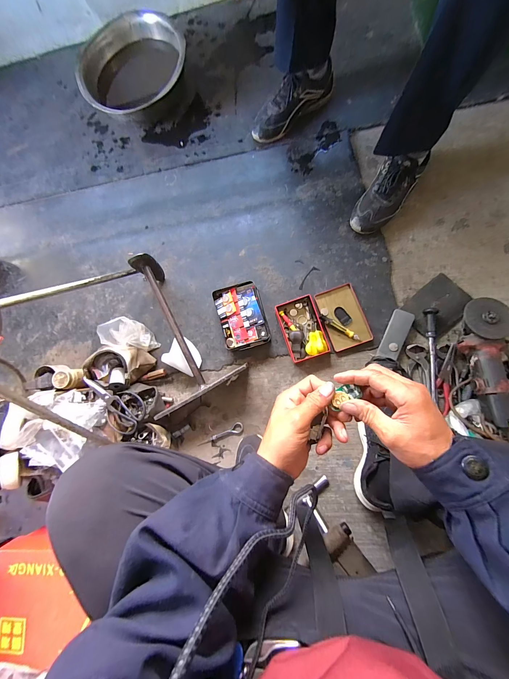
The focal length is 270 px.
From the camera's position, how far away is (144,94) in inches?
33.64

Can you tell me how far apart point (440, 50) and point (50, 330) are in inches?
40.06

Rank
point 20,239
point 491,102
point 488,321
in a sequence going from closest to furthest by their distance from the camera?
point 488,321, point 491,102, point 20,239

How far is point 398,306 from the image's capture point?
0.685 meters

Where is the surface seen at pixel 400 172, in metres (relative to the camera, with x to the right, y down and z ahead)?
(0.341, -0.390, 0.622)

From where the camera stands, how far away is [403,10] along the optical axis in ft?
2.366

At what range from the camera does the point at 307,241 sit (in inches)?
28.50

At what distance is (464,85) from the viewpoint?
0.458m

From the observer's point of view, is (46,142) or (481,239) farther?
(46,142)

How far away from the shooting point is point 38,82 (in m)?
0.844

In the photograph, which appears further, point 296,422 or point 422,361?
point 422,361

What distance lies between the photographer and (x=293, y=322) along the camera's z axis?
0.686 m

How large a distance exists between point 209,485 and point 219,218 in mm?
681

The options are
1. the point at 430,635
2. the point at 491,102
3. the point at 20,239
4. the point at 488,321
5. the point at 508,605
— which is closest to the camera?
the point at 508,605

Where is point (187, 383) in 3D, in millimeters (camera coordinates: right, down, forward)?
(-176, 116, 698)

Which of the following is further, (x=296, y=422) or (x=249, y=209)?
(x=249, y=209)

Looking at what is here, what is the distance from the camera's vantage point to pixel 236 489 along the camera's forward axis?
289 millimetres

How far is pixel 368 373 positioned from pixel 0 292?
101.6 centimetres

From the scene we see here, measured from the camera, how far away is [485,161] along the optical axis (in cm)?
71.0

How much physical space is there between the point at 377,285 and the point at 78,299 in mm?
818

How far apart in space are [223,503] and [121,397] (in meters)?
0.450

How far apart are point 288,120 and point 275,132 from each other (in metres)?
0.043

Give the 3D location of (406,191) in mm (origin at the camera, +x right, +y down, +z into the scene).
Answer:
(373, -361, 654)
